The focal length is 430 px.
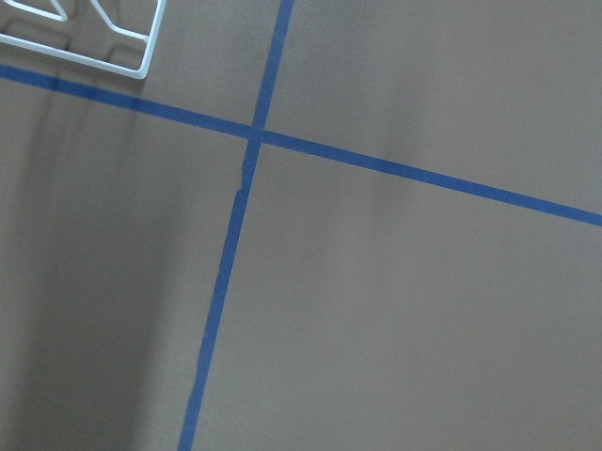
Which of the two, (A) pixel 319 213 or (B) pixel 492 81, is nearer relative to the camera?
(A) pixel 319 213

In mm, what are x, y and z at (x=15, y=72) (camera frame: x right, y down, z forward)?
(-205, -109, 310)

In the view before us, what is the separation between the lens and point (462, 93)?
14.21 inches

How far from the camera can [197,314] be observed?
0.328 metres

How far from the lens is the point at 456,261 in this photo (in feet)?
1.178

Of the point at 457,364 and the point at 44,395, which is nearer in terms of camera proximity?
the point at 44,395

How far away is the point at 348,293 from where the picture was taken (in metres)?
0.345

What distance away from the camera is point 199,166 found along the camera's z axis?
0.329 metres

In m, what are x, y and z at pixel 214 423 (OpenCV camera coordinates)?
(-0.066, 0.151, 0.329)

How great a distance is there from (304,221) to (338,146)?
0.066 m

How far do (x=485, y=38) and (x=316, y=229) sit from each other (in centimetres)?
21.6

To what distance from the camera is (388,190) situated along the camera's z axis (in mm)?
351

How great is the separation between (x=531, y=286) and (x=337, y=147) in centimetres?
20.4

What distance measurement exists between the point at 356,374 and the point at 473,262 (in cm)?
13.3

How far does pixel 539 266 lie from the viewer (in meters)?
0.370

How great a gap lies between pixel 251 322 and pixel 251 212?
8.5 cm

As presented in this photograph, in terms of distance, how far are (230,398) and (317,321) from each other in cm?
8.8

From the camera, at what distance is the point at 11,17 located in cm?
30.9

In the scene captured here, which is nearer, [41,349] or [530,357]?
[41,349]

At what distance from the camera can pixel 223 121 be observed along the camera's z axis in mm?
332

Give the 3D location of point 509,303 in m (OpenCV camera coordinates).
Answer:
(0.174, 0.067, 0.366)
